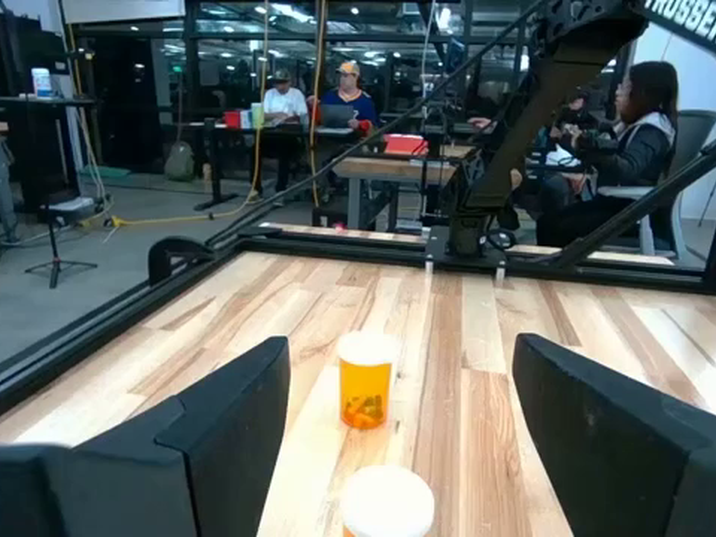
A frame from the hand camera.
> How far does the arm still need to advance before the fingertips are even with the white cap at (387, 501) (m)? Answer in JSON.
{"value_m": 0.082}
